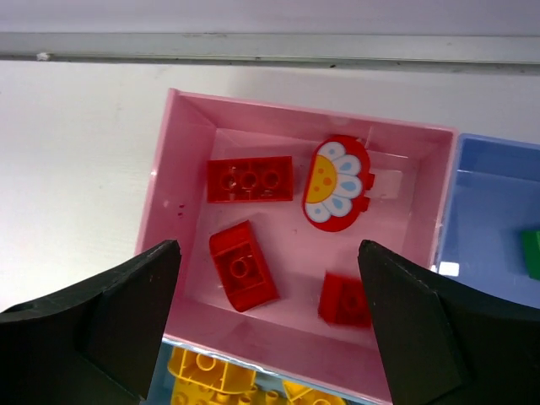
If the frame stays fixed, which way must the picture move to put the green brick seen at (529, 236) in the centre, left or right? -> Left.
Which direction in the picture, left or right, would the green brick seen at (529, 236) travel if it were pushed directly toward the gripper? -> Left.
